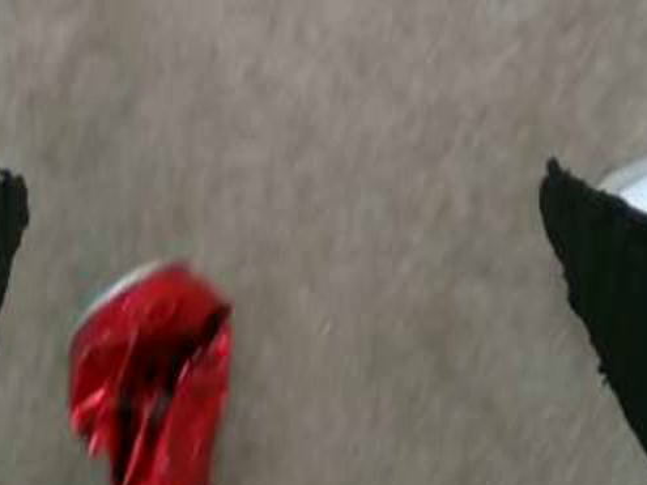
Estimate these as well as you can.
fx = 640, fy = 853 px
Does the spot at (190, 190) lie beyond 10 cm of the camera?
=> yes
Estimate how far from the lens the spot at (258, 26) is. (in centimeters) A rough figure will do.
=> Close to 32 cm.
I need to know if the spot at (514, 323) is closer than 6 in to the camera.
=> no
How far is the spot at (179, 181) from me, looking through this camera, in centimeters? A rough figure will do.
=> Maybe 29 cm.
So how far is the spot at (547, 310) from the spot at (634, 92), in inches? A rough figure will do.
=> Roughly 4 in.
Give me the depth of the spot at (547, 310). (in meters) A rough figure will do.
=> Depth: 0.26 m.
